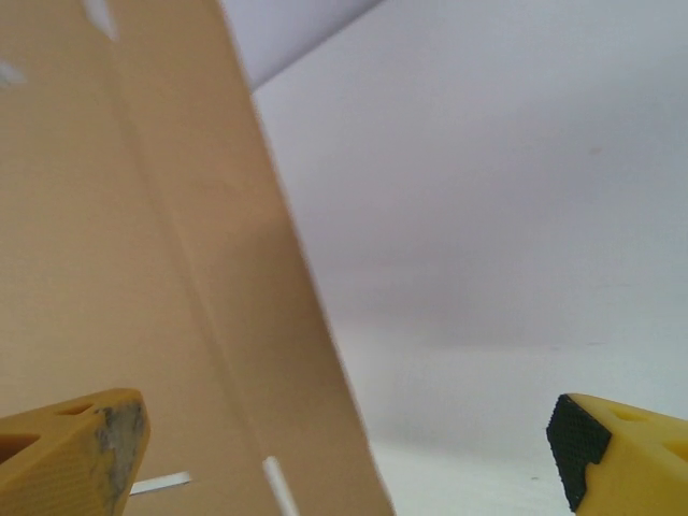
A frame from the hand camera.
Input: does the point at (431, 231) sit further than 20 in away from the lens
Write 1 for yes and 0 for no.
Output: 0
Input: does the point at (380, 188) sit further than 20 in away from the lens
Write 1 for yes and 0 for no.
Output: 0
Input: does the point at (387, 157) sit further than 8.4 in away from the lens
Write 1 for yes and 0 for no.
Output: 1
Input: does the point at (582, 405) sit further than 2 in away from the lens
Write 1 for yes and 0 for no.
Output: 1
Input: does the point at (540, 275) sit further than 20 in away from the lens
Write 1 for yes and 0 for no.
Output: 0
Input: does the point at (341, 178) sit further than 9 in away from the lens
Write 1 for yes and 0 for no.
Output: 1
